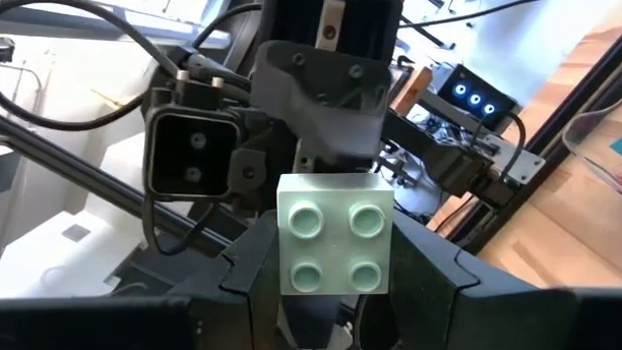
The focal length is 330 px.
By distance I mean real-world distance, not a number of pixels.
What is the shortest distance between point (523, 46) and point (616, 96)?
8.406ft

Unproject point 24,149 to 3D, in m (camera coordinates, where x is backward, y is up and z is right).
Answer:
(-0.487, 0.039, -0.432)

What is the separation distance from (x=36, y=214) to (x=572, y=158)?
4.561m

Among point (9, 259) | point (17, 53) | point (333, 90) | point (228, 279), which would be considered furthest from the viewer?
point (9, 259)

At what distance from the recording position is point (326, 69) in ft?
0.451

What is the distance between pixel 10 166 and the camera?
2.479 metres

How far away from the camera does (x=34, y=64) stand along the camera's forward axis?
2516mm

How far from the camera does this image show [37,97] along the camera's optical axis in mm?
2660

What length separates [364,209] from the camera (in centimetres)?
8.8

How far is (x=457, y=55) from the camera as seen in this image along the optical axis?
349.8cm

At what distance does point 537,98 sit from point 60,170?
0.876m

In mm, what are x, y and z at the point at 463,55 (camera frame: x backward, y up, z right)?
(-3458, 1252, 1602)

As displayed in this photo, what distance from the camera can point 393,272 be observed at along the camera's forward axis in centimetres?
9.0

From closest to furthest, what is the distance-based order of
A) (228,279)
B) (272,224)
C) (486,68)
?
(228,279) < (272,224) < (486,68)

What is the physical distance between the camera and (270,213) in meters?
0.101

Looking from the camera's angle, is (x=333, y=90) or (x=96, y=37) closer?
(x=333, y=90)

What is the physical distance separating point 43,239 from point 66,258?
0.345m

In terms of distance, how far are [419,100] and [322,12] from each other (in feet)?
5.244

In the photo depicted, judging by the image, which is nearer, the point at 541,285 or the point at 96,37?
the point at 541,285

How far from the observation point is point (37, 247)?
11.510 ft

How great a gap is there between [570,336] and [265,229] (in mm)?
65

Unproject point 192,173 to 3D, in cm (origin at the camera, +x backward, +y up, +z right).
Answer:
(-17.4, 0.1, -6.3)

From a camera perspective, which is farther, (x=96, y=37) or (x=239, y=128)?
(x=96, y=37)
